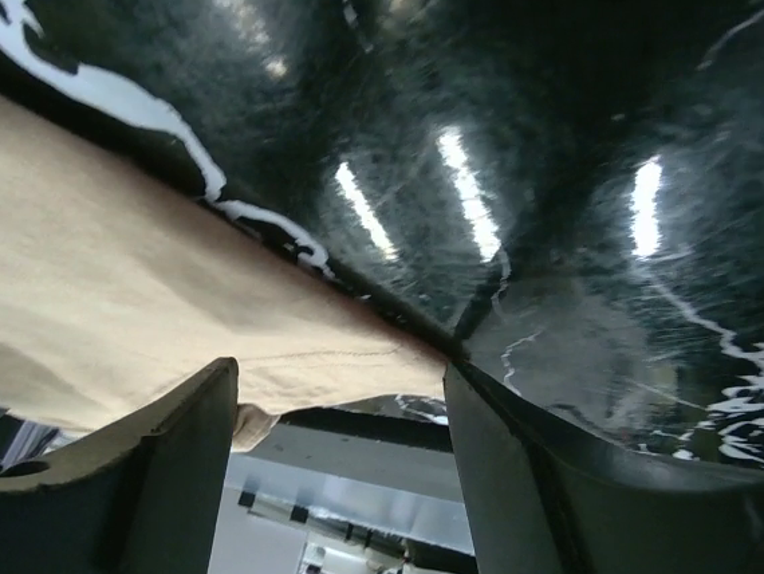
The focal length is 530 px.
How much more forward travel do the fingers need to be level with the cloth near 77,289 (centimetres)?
1.9 centimetres
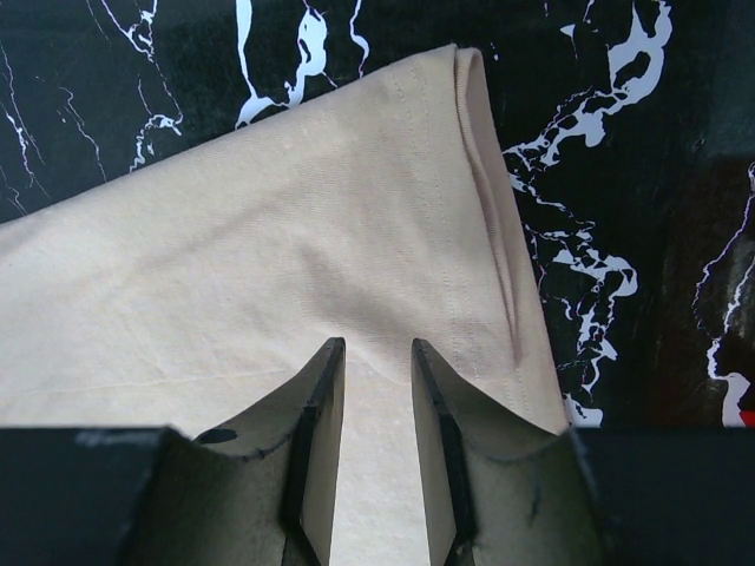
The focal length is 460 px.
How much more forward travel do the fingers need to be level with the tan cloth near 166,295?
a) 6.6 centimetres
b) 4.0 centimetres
a
